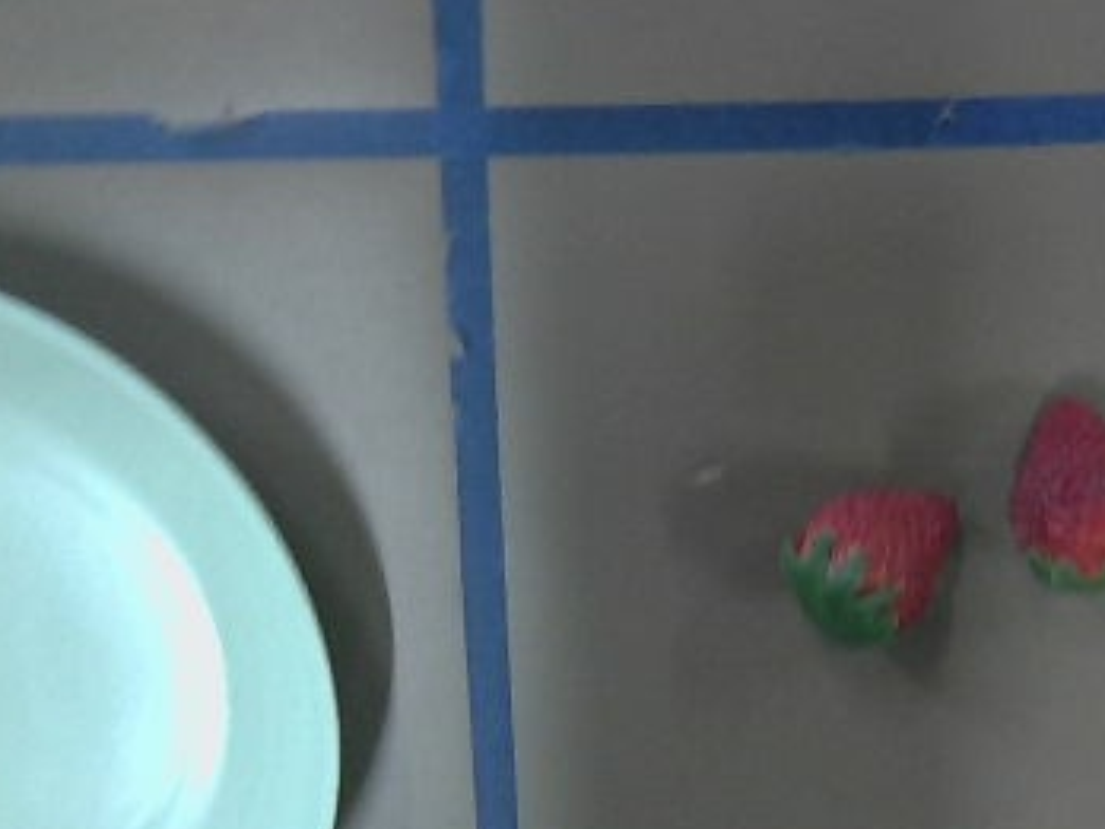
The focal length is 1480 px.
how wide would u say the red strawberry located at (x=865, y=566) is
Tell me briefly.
The red strawberry located at (x=865, y=566) is roughly 3.9 cm across.

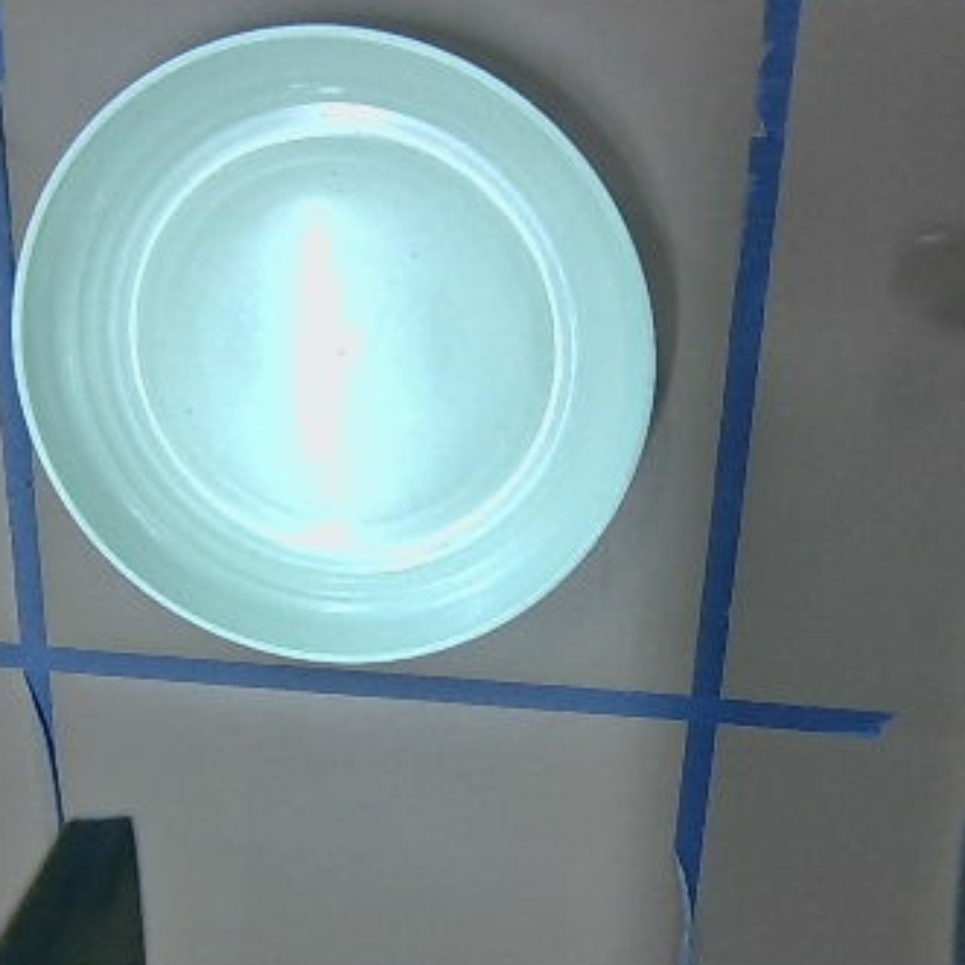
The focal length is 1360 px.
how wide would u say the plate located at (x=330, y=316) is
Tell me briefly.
The plate located at (x=330, y=316) is roughly 19.7 cm across.

